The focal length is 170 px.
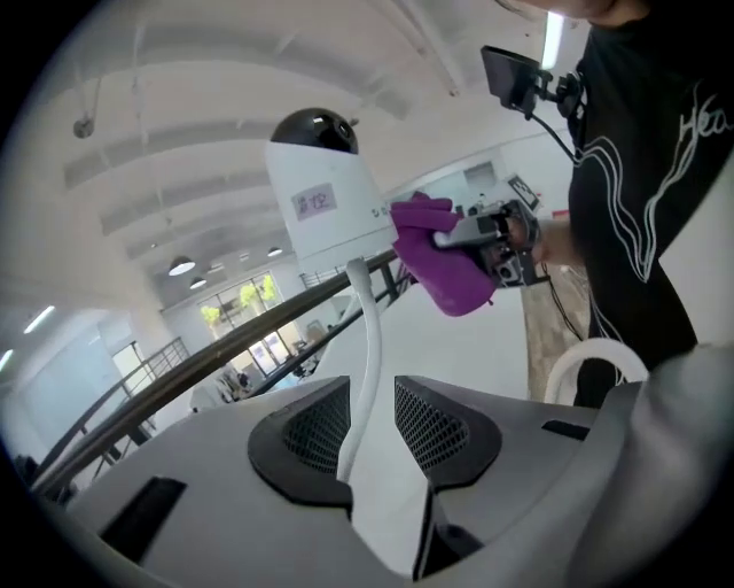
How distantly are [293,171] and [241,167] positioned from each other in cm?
457.2

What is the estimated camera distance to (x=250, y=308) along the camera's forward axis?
6147mm

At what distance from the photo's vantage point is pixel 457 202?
468.3cm

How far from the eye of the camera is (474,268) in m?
0.182

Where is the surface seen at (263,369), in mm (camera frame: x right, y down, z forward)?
(-4695, 3321, 6424)

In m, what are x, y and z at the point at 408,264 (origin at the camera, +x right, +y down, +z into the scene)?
(0.042, -0.032, 0.195)

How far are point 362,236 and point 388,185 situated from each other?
4969 mm

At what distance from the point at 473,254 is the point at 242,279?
7.876 m

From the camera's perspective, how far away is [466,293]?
0.575 feet

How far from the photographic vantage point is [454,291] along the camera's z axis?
0.588 feet

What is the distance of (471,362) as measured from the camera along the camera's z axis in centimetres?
38.3

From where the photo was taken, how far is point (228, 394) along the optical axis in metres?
5.176

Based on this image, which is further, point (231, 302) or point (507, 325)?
point (231, 302)

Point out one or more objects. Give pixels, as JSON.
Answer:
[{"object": "cable", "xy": [373, 345]}]

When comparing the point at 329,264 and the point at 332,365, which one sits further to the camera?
the point at 332,365

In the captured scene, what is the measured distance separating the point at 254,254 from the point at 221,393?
19.115 feet

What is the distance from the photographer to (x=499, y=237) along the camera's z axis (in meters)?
0.183

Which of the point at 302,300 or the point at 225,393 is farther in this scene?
the point at 225,393
